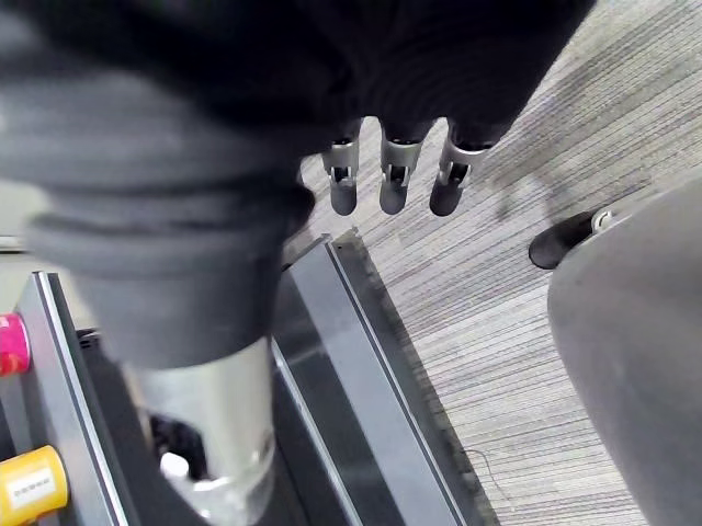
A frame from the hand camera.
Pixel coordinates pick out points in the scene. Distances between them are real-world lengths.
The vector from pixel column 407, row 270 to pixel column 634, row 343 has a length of 0.505m.
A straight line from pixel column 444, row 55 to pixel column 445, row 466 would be 0.629m long.
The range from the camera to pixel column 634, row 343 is 0.151m.
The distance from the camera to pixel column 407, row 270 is 0.654m.
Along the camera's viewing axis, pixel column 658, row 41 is 0.435m out.
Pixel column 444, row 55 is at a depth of 0.063m.
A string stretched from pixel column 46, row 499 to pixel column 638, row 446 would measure 0.420m.
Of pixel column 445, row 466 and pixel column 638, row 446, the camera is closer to pixel column 638, row 446.
